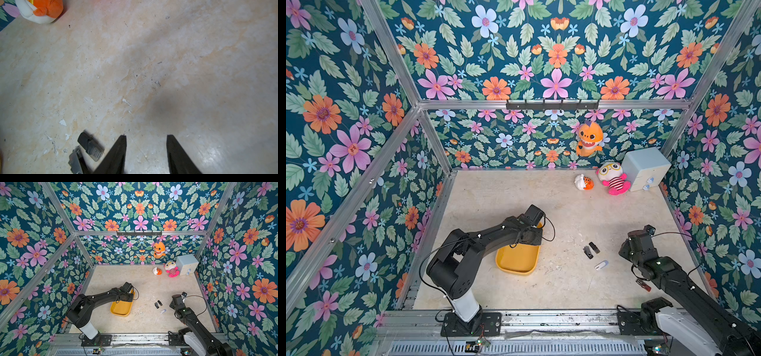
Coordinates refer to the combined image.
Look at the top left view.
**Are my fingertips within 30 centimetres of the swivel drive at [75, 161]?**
Yes.

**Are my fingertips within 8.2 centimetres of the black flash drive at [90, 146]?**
No.

